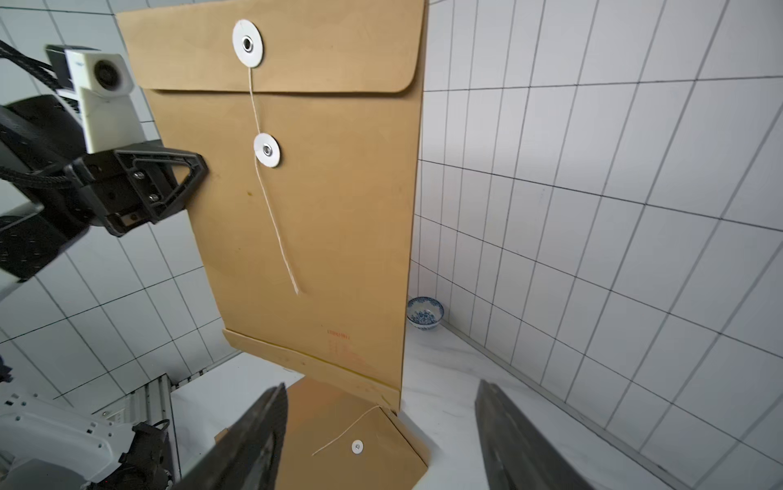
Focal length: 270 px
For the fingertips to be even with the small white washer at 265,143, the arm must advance 6 in.
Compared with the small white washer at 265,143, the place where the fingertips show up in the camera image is lower.
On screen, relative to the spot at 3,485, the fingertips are higher.
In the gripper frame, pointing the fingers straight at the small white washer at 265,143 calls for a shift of 4 in to the left and 2 in up.
